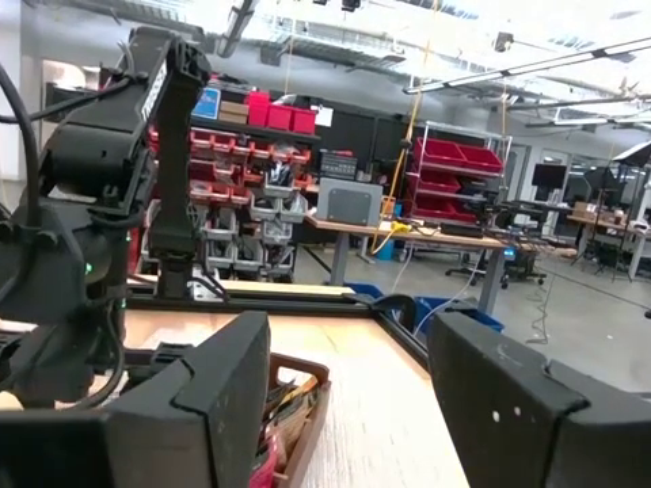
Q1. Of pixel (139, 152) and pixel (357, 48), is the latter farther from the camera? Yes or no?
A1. Yes

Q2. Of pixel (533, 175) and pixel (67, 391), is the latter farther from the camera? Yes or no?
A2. No

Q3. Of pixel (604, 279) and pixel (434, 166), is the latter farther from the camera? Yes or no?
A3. No

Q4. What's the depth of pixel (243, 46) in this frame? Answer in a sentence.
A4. The z-distance from the camera to pixel (243, 46) is 4.9 m.

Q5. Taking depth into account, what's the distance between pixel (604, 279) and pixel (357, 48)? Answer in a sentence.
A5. The distance of pixel (604, 279) from pixel (357, 48) is about 3.9 m.

